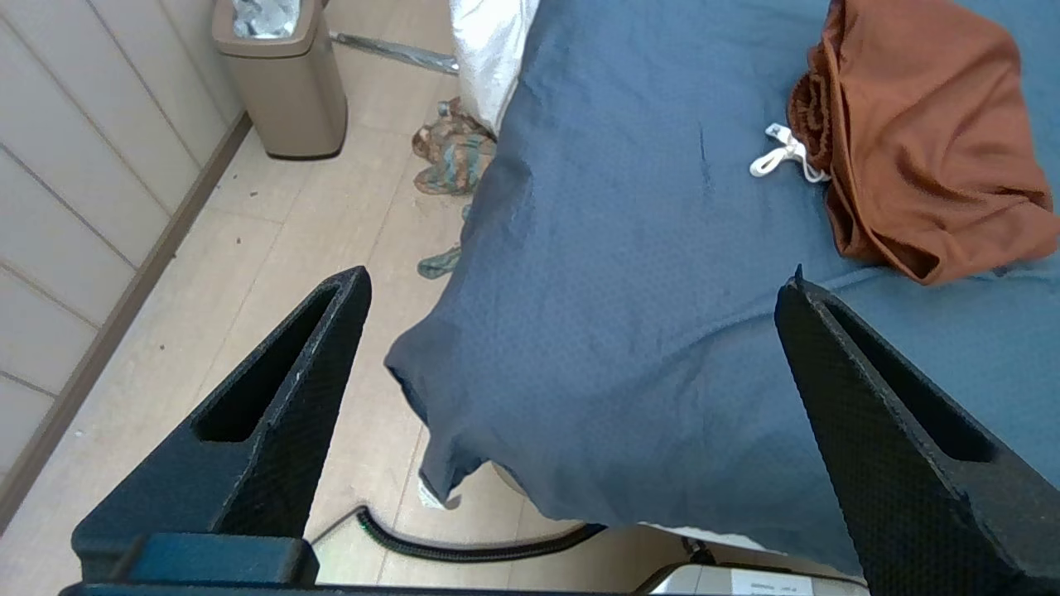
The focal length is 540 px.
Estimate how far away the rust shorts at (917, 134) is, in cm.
47.1
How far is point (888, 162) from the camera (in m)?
0.453
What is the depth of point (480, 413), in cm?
41.1
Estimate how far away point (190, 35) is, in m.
0.881
